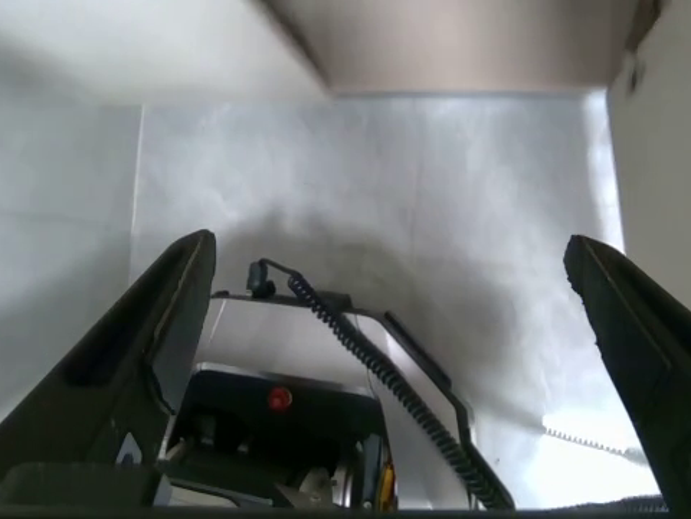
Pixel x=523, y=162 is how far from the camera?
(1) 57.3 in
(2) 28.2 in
(2) 28.2 in
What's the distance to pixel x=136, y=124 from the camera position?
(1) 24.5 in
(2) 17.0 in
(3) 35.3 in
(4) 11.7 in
(3) 35.3 in
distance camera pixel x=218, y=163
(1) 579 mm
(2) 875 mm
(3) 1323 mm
(2) 875 mm
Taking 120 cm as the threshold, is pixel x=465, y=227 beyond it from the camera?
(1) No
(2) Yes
(1) No
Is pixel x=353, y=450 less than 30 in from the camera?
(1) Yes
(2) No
(1) Yes
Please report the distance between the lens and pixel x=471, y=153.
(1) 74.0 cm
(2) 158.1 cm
(1) 74.0 cm
